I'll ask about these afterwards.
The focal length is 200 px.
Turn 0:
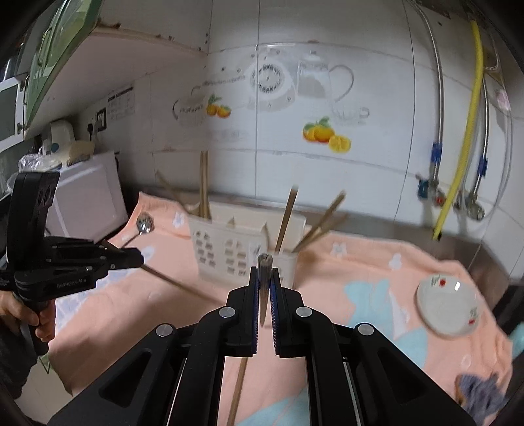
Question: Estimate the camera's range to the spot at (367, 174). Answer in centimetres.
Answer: 36.6 cm

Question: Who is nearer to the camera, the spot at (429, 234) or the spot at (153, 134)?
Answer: the spot at (429, 234)

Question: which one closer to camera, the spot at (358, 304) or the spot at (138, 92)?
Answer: the spot at (358, 304)

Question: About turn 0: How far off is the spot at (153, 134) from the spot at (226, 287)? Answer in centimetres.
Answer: 46.7 cm

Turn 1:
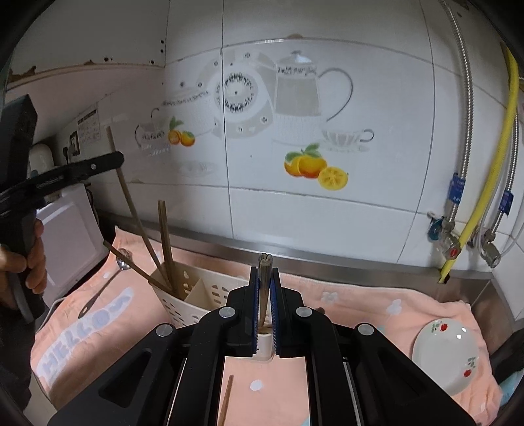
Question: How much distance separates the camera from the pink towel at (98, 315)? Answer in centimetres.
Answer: 32.5 cm

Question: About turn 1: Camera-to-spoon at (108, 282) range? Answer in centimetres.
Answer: 42.0 cm

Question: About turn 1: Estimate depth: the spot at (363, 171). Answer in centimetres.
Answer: 26.5 cm

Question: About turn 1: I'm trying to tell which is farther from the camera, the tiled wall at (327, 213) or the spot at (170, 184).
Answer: the spot at (170, 184)

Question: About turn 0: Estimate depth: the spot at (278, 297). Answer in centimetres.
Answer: 8.6 cm

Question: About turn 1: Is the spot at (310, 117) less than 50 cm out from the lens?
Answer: yes

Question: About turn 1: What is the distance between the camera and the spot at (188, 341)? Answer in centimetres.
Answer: 6.5 cm

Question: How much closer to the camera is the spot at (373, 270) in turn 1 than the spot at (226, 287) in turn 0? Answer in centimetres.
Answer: 5.1 cm

